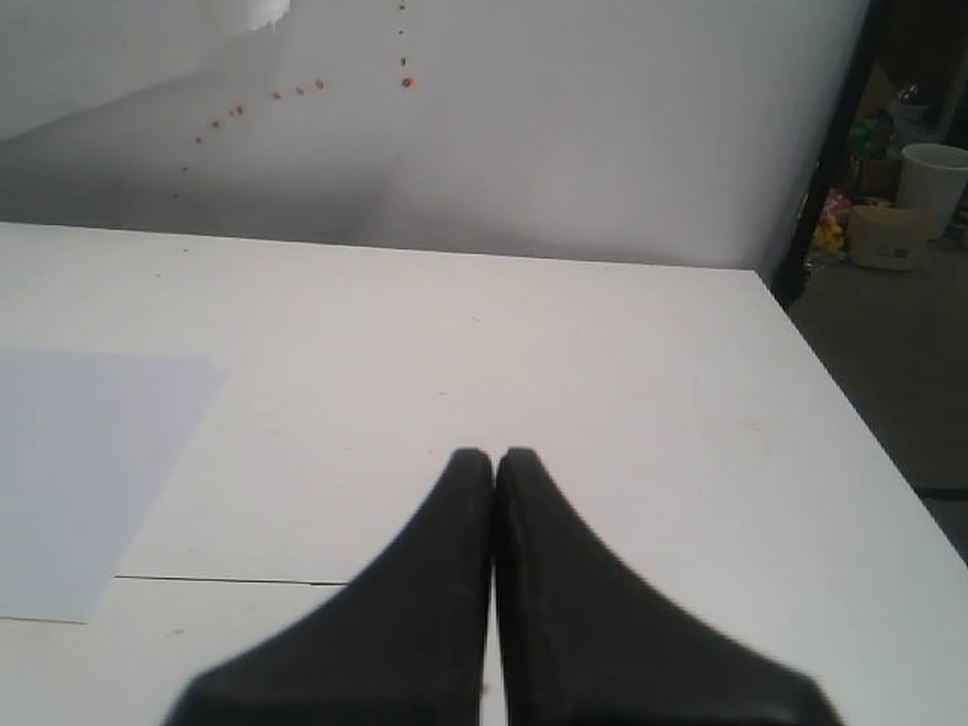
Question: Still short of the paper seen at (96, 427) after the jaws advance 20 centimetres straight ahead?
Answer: Yep.

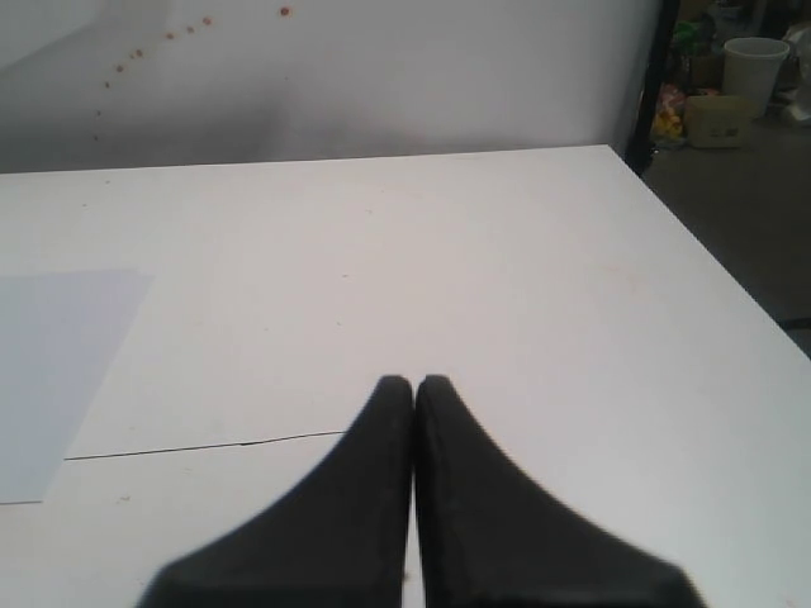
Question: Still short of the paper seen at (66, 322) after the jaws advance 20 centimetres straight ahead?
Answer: Yep.

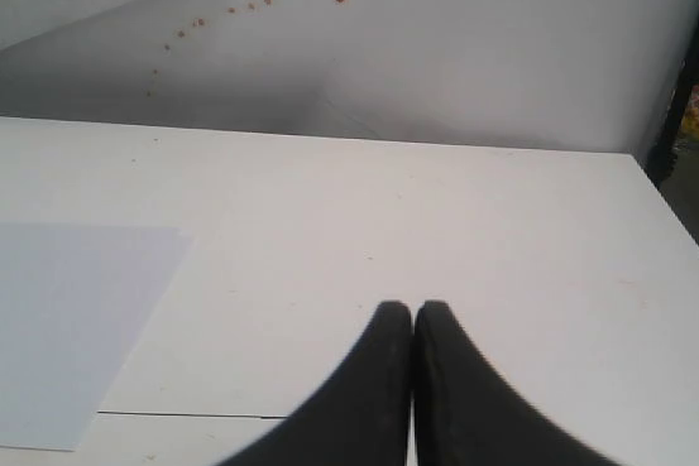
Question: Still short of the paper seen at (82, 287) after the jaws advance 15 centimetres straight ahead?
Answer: Yep.

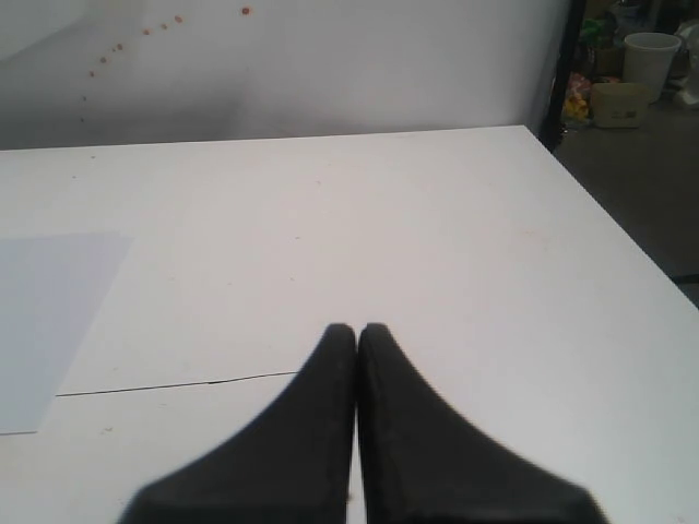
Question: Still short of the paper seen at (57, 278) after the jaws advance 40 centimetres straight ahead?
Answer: Nope.

